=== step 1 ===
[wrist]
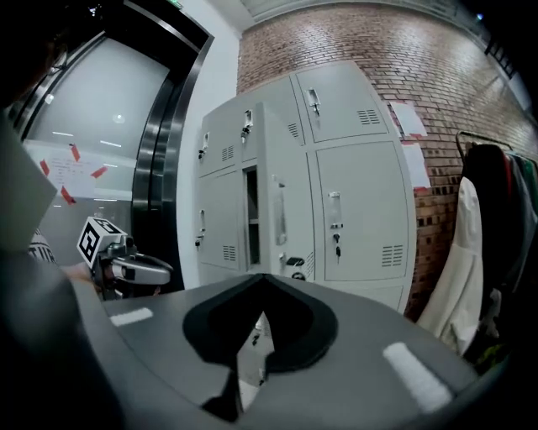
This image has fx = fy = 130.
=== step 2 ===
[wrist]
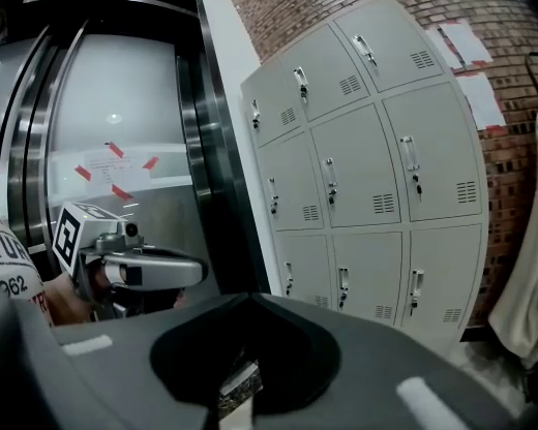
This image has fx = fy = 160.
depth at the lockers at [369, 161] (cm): 48.9
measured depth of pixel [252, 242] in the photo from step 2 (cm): 74.0
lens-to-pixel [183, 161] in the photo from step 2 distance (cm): 73.5
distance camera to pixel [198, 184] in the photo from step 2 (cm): 77.2
